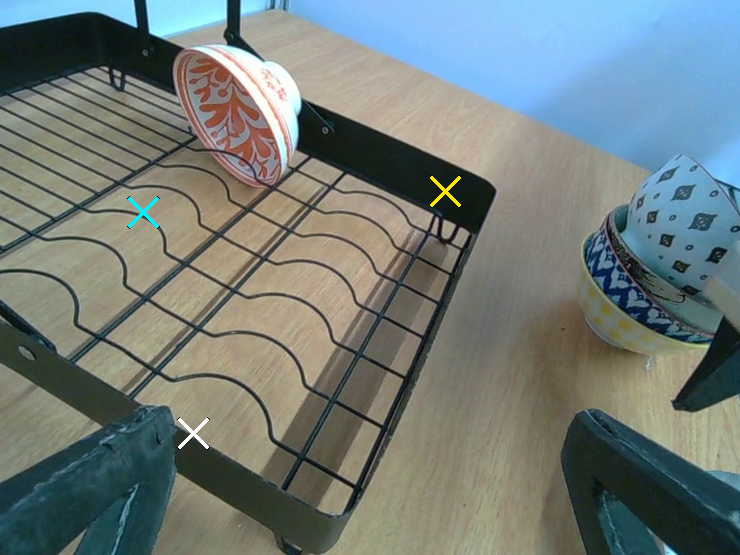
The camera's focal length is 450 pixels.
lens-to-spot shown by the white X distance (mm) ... 244
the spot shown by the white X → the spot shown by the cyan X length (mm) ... 187
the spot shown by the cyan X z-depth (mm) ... 348
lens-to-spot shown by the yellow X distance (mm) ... 395
